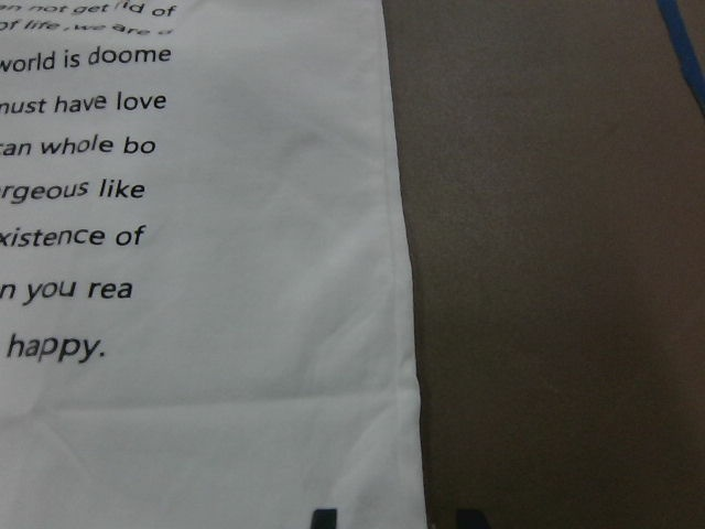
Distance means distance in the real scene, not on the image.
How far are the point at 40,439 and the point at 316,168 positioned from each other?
141mm

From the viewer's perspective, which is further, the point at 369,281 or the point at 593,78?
the point at 593,78

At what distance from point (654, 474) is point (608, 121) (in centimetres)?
14.9

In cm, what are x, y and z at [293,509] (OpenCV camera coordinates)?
(-1.9, 7.8, 16.0)

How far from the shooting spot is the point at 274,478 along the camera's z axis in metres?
0.16

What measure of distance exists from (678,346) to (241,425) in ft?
0.52

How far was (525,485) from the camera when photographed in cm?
16.5

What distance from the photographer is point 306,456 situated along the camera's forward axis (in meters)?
0.17

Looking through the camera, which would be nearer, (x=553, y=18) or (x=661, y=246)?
(x=661, y=246)

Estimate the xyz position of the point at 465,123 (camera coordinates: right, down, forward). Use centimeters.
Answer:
(5.0, -6.3, 22.9)

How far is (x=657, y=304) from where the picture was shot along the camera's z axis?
19.2 cm

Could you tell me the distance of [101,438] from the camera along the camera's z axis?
17.0cm

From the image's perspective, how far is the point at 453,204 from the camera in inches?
8.31

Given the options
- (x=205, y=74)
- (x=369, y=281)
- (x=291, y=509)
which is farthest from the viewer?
(x=205, y=74)

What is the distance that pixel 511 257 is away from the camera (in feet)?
0.66

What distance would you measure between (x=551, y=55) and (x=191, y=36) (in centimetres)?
17.6

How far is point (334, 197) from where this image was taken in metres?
0.21

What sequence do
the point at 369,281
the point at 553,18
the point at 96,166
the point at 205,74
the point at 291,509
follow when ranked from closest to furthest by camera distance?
the point at 291,509 → the point at 369,281 → the point at 96,166 → the point at 205,74 → the point at 553,18

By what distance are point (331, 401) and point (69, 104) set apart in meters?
0.18

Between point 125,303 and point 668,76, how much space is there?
0.26 meters

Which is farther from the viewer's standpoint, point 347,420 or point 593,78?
point 593,78

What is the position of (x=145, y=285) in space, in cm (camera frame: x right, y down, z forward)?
(-7.9, 0.9, 19.3)

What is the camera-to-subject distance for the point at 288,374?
7.03 inches
